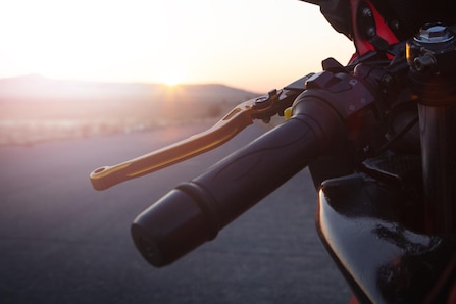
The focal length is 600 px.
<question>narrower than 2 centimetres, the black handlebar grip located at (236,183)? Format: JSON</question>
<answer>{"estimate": false}</answer>
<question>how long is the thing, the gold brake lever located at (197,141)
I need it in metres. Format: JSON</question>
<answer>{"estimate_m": 0.167}</answer>
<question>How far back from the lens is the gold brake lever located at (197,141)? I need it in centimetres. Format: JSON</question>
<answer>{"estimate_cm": 41.4}</answer>
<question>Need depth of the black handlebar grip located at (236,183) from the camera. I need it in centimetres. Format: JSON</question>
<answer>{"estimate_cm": 33.9}</answer>
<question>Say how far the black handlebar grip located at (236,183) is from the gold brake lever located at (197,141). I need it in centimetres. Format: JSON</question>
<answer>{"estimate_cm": 8.4}</answer>
